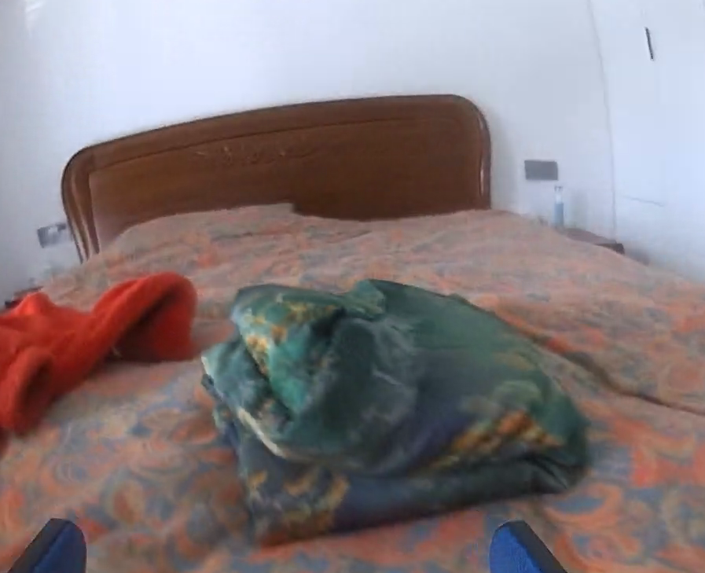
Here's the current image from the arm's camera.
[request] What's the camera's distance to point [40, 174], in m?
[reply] ~1.85 m.
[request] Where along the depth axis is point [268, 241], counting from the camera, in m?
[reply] ~1.45 m.
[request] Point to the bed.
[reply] [683, 306]
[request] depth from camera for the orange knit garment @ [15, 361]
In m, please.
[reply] ~0.45 m.
